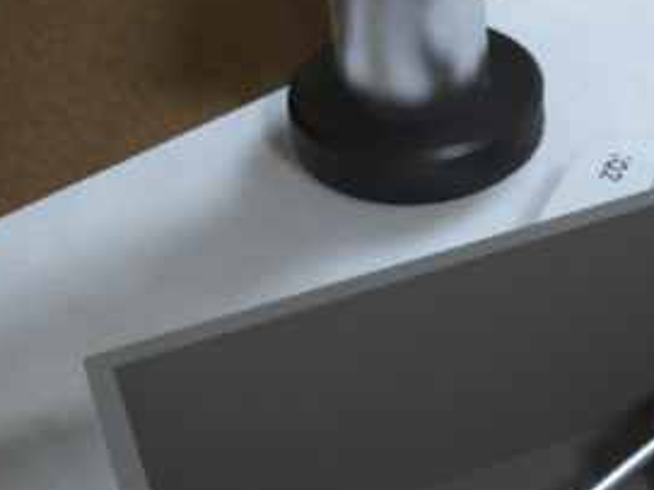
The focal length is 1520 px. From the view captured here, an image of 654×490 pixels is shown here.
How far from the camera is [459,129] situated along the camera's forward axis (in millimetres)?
790

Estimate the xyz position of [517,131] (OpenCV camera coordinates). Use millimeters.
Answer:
(100, -59, 793)

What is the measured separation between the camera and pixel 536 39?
91.4 cm

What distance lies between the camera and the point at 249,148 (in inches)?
33.79

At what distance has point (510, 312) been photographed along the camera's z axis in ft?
1.97

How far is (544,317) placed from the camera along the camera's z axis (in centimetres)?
60.9

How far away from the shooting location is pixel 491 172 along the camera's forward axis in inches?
31.29

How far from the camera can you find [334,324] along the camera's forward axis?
57.6cm

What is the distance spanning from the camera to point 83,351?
0.74m

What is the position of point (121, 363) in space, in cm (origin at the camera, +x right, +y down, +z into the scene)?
(-7.3, 4.2, 55.6)

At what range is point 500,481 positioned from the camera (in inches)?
25.39
